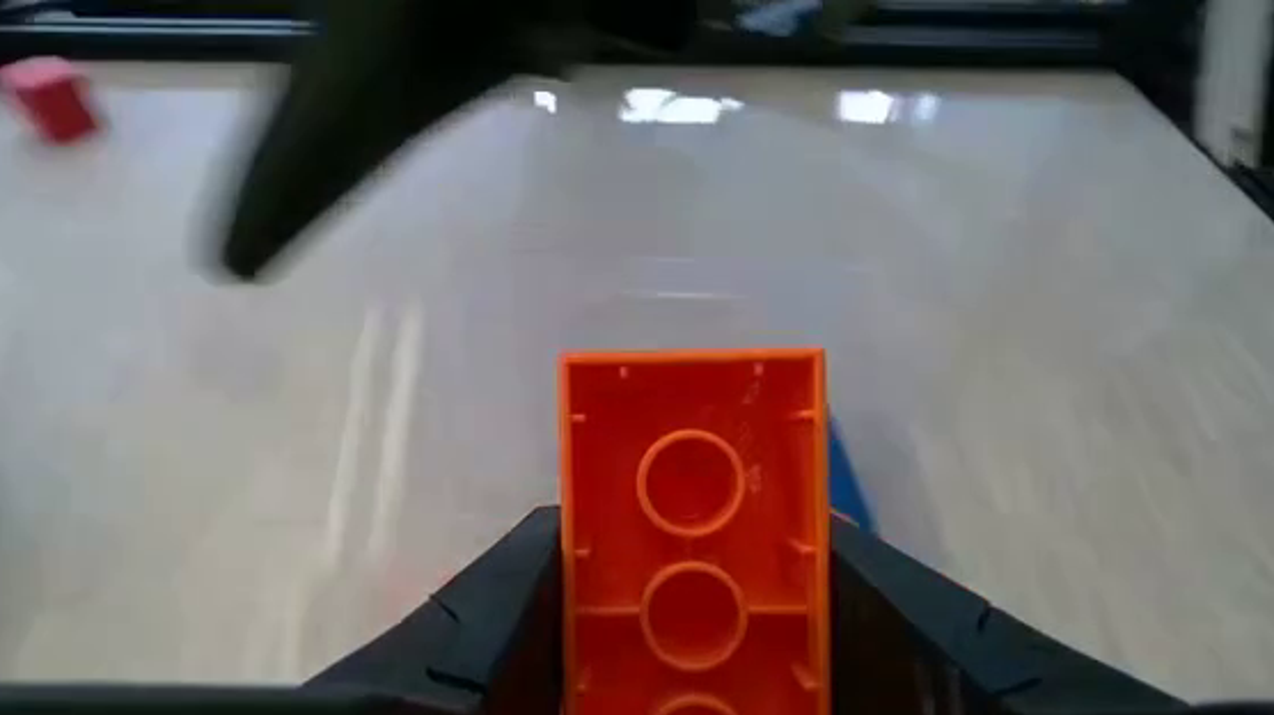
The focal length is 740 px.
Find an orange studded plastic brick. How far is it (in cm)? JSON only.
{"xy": [693, 427], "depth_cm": 9.0}
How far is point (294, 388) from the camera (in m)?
0.296
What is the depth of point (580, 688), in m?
0.088
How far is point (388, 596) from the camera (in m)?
0.242
